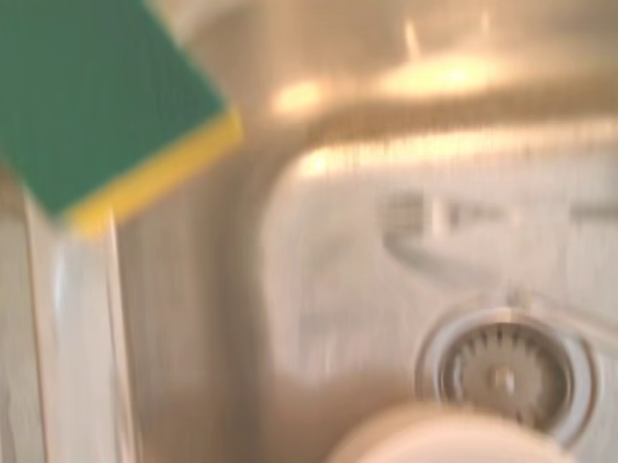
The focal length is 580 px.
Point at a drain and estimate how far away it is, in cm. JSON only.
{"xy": [498, 362], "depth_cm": 36.8}
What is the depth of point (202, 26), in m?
0.37
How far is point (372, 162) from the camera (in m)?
0.37
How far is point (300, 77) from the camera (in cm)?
36.7
